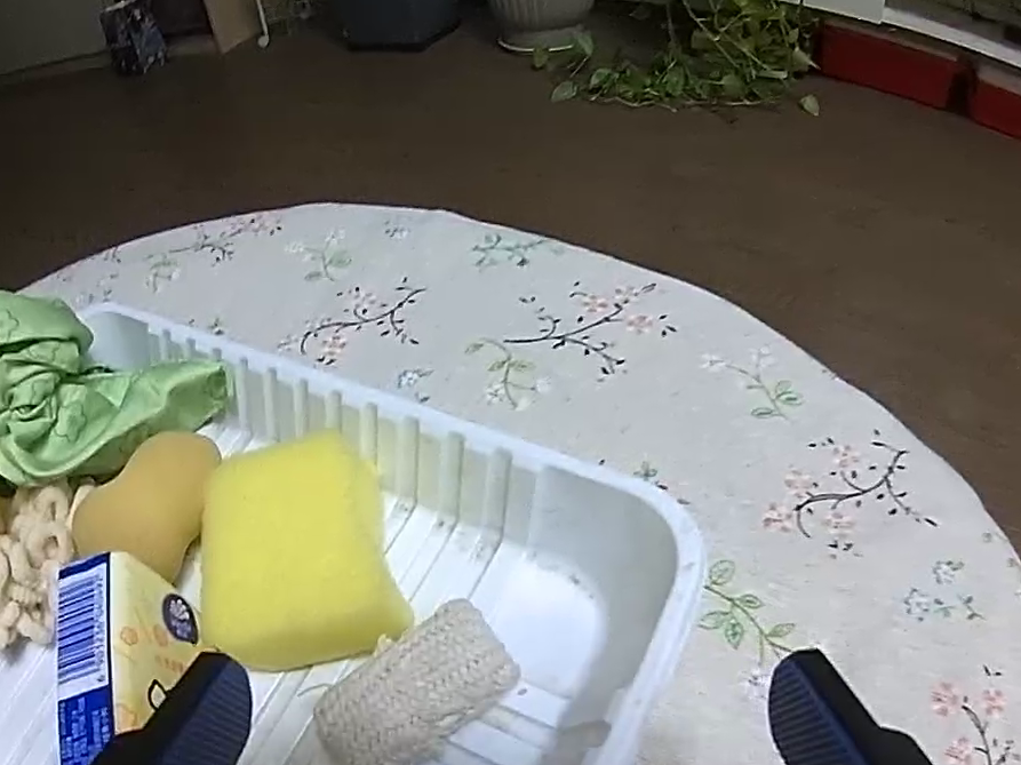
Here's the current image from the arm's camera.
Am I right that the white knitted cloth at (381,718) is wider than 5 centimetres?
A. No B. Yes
A
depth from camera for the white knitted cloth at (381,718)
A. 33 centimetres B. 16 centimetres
B
